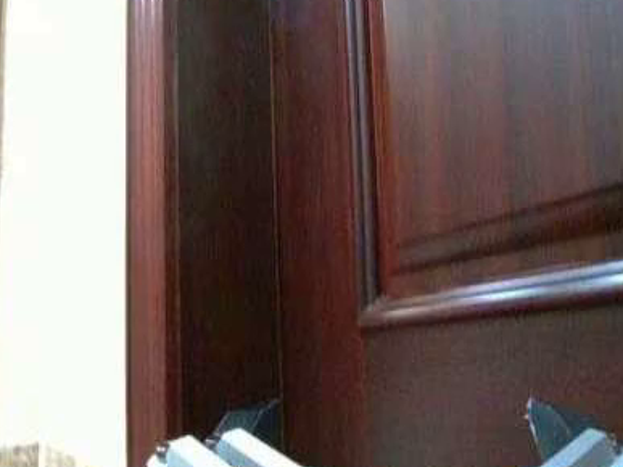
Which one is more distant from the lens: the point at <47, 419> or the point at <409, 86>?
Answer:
Between the point at <47, 419> and the point at <409, 86>, the object deeper in the scene is the point at <47, 419>.
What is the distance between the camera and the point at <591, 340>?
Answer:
Judging by eye, the point at <591, 340> is 26.4cm from the camera.
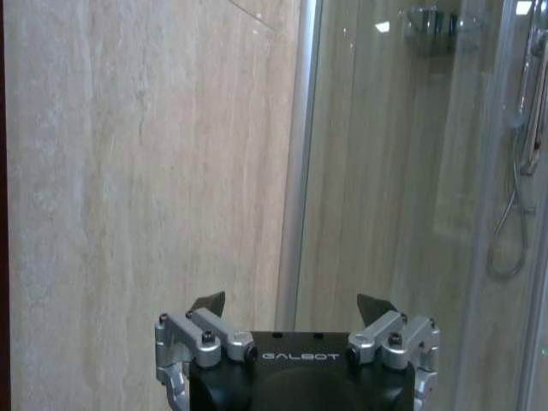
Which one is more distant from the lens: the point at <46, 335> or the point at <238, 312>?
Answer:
Between the point at <46, 335> and the point at <238, 312>, the object deeper in the scene is the point at <238, 312>.
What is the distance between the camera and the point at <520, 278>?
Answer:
Judging by eye, the point at <520, 278> is 44.0cm from the camera.
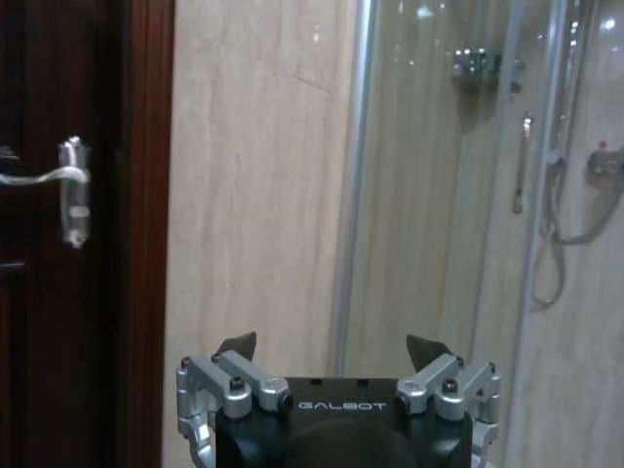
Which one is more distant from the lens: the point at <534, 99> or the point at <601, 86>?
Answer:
Between the point at <534, 99> and the point at <601, 86>, the object deeper in the scene is the point at <601, 86>.
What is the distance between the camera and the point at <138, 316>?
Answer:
Judging by eye, the point at <138, 316> is 58.7cm from the camera.
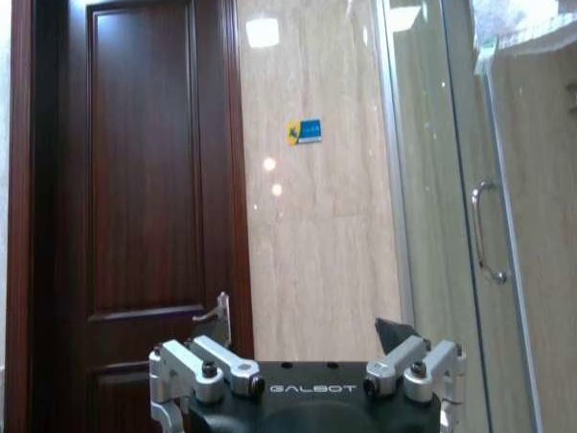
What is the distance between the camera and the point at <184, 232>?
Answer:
Judging by eye, the point at <184, 232> is 120.5cm from the camera.
